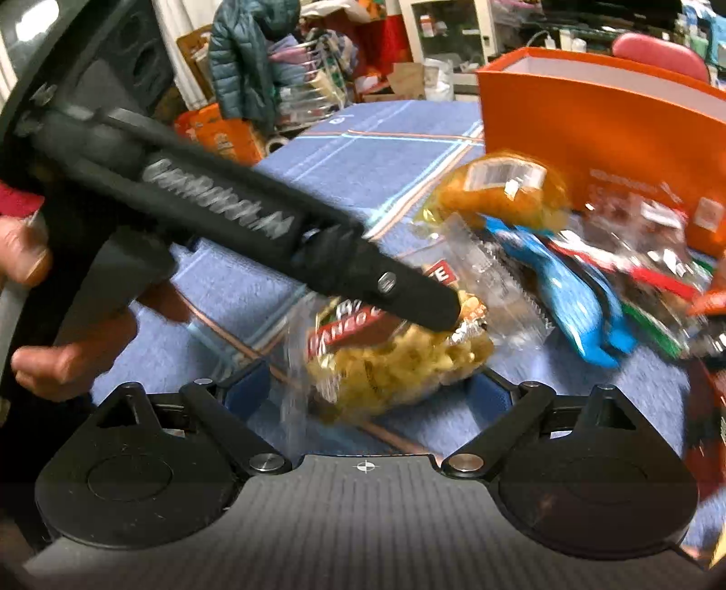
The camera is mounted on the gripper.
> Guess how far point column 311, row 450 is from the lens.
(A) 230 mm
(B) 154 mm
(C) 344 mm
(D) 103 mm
B
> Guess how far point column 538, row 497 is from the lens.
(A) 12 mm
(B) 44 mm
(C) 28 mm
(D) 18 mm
B
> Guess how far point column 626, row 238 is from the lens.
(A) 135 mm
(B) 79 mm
A
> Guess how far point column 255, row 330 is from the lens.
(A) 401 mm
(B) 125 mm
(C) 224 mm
C
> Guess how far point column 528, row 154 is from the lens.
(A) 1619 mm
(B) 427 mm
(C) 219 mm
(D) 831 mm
C
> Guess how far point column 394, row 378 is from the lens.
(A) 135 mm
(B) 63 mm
A
